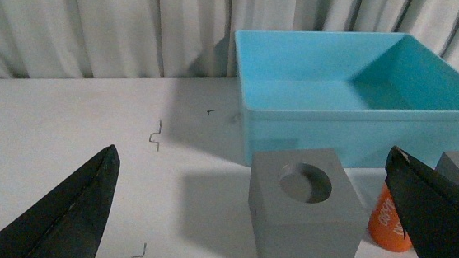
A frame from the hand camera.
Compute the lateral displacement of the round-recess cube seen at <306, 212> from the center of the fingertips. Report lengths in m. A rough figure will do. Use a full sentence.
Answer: The horizontal offset in the image from the tool tip to the round-recess cube seen at <306, 212> is 0.07 m right.
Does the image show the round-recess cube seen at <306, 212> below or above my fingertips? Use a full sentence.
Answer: The round-recess cube seen at <306, 212> appears below the fingertips in the image.
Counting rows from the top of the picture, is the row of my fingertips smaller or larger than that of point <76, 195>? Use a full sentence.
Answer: The row number is smaller for the fingertips.
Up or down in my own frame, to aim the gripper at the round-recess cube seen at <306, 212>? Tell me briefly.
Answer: Shift down.
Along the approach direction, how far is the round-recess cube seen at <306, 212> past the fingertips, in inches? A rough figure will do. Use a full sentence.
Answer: For the fingertips to be even with the round-recess cube seen at <306, 212>, the arm must advance 4 in.
